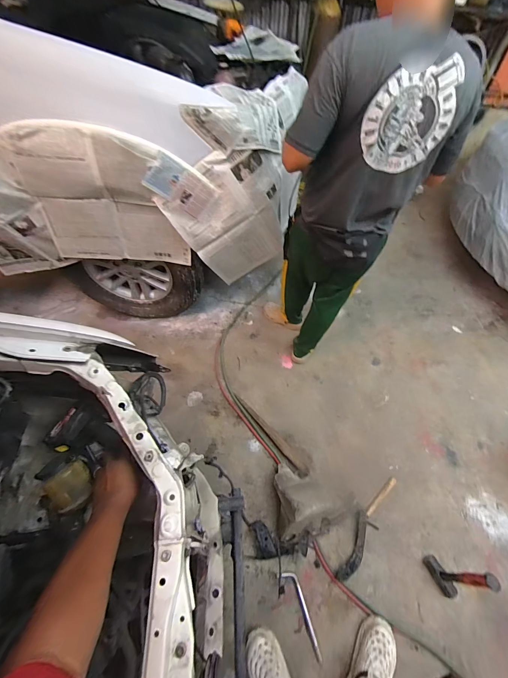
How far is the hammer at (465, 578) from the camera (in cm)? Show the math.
Opposite edges: (423, 564), (500, 587)
Real size parallel to the image plane ~ 28.4 cm
Size in pixels = sqrt((500 - 423)**2 + (587 - 564)**2) = 80 px
Focal length ~ 300 px
Depth = focal length * real size / size in pixels = 300 * 28.4 / 80 = 106.5 cm
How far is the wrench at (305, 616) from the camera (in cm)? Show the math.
Opposite edges: (288, 572), (319, 664)
Real size parallel to the image plane ~ 35.8 cm
Size in pixels = sqrt((319 - 288)**2 + (664 - 572)**2) = 97 px
Depth = focal length * real size / size in pixels = 300 * 35.8 / 97 = 110.7 cm
